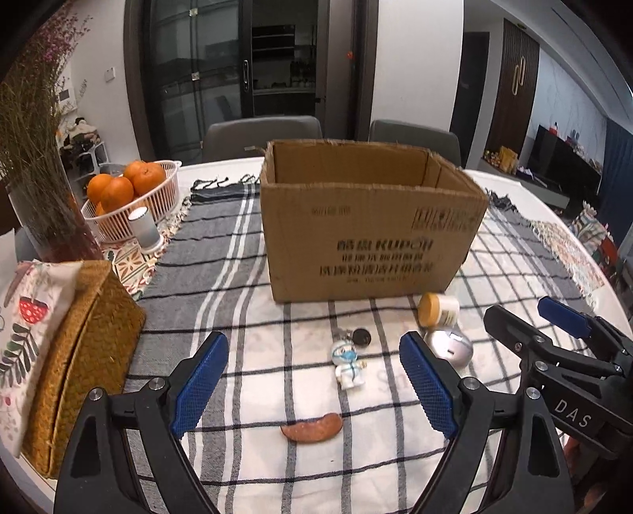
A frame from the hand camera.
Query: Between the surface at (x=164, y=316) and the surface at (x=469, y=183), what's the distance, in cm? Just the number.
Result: 40.6
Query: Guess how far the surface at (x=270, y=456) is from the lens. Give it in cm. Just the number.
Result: 16.7
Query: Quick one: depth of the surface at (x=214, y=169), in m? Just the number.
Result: 0.594
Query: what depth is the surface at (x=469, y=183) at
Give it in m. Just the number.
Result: 0.228
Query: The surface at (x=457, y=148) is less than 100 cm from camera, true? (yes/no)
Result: yes
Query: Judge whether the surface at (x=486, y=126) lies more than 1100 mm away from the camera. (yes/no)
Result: yes
